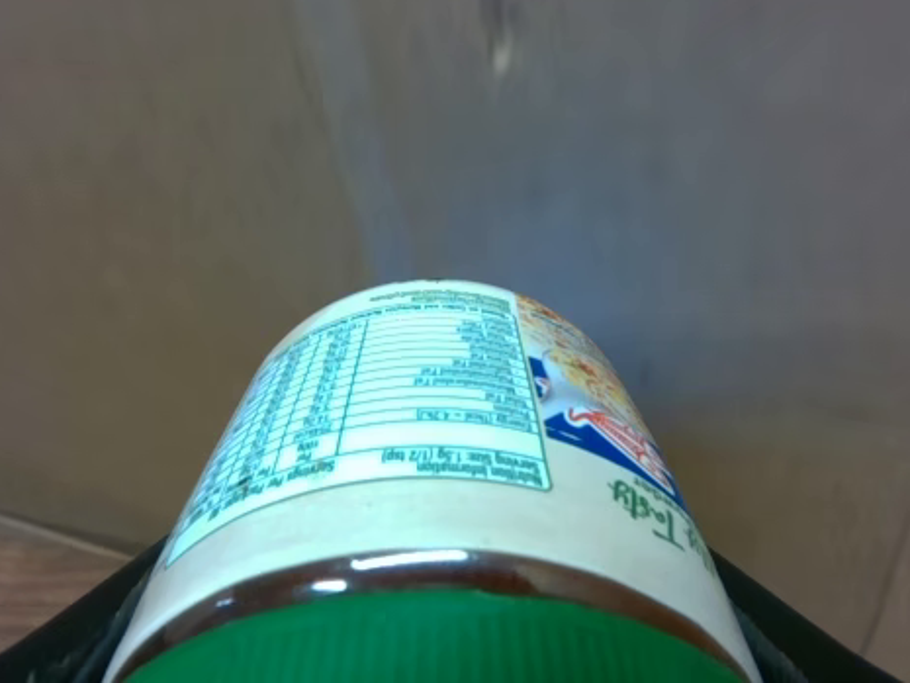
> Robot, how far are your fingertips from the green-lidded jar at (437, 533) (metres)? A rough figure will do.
0.04m
